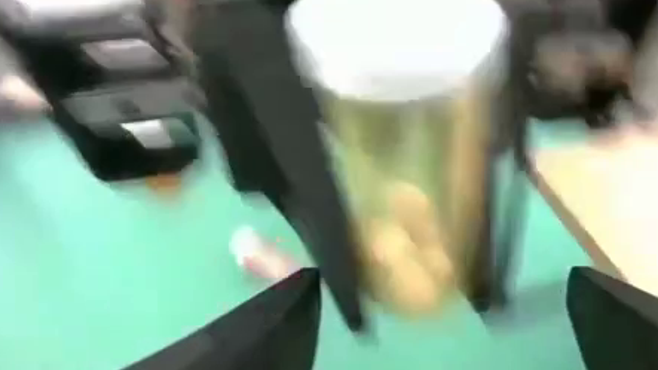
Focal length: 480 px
the white cap at (397, 30) side relative to gripper (left/right) = left
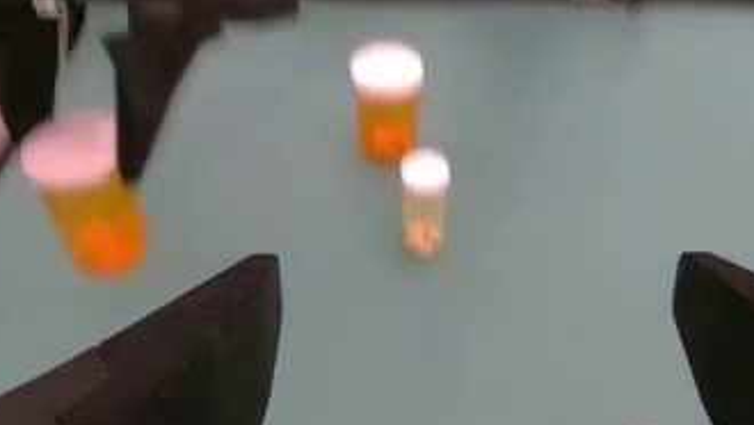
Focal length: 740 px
the white cap at (69, 149) side relative to gripper (left/right) = left
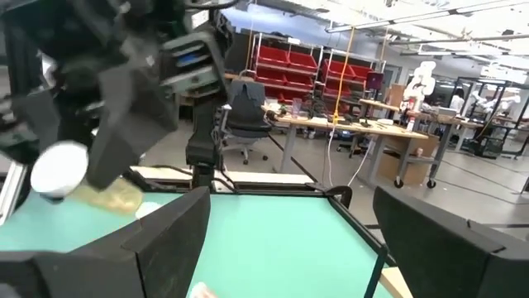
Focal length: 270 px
the white cap at (61, 165) side relative to gripper (left/right) = left
